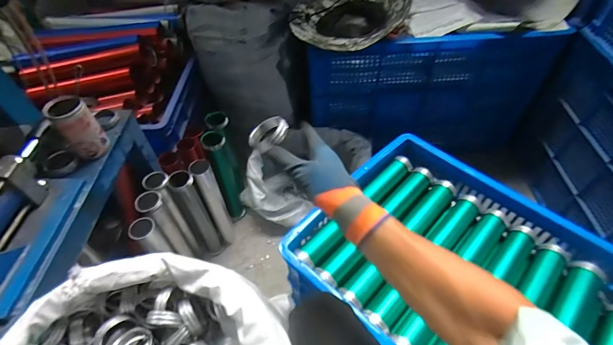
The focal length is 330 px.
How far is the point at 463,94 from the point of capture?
110.0cm

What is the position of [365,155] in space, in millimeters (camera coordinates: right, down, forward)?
(192, -55, 1069)

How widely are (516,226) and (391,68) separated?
0.569 m

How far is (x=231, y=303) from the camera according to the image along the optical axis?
41.7 centimetres

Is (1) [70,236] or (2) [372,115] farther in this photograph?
(2) [372,115]

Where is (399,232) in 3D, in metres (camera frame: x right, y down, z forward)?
(0.104, 0.068, 0.372)

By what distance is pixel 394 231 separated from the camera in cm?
37.4

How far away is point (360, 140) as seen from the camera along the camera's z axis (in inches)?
42.27

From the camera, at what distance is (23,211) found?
53.8 centimetres

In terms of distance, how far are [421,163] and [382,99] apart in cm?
35.5

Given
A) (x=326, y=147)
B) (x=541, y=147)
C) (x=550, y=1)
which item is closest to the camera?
(x=326, y=147)

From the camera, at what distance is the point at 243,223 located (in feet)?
3.642

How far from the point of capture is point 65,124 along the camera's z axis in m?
0.580

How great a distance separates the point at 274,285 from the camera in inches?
39.33

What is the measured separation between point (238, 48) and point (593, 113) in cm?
100.1

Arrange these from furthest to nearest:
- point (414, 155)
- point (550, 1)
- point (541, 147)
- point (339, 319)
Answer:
point (541, 147) → point (550, 1) → point (414, 155) → point (339, 319)

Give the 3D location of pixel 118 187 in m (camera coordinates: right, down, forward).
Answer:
(-0.534, 0.043, 0.939)

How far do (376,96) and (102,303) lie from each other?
36.01 inches

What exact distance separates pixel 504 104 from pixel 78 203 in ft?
3.959

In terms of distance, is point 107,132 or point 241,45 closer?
point 107,132

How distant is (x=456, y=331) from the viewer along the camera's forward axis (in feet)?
1.065

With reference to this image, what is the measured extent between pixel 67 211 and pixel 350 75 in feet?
2.606

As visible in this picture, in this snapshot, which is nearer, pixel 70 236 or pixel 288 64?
pixel 70 236
